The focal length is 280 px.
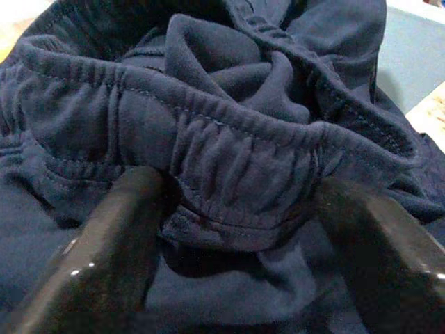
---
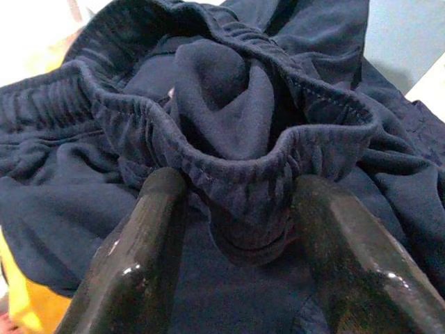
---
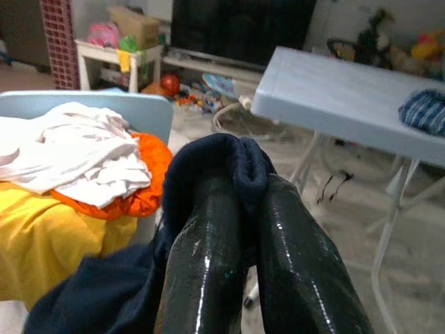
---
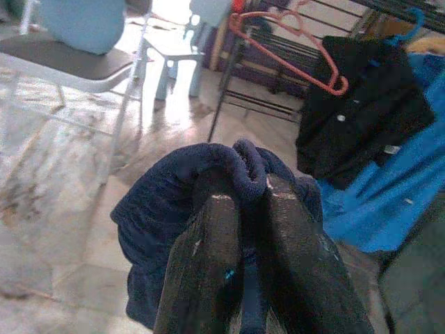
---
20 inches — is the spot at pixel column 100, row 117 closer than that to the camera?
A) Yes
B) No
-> B)
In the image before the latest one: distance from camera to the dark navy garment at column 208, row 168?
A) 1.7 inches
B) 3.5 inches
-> B)
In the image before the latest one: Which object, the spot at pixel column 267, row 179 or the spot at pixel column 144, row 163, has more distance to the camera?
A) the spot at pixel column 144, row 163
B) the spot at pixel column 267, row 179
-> A)
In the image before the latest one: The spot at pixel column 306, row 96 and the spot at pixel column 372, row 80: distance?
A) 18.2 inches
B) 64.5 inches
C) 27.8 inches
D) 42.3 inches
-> A)
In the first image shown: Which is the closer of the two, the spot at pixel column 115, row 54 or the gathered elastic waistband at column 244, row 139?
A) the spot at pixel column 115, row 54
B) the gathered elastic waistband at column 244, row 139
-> B)
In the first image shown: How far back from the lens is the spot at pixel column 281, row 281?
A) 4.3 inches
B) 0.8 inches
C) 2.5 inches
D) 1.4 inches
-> A)
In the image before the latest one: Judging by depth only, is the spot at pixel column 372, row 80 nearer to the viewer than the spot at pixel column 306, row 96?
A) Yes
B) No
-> B)
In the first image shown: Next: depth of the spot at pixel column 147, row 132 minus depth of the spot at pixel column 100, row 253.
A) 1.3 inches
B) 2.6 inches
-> A)
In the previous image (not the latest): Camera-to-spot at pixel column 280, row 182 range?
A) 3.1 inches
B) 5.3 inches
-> A)
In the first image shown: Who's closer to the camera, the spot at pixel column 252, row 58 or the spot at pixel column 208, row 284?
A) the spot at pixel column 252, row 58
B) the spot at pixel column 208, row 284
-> B)
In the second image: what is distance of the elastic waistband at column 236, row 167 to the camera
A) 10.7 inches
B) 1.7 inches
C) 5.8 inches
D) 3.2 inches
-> D)
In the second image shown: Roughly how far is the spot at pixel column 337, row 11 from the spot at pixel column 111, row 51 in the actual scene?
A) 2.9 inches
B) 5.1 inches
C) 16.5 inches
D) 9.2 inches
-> B)
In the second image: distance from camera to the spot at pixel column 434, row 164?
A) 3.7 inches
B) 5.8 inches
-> B)
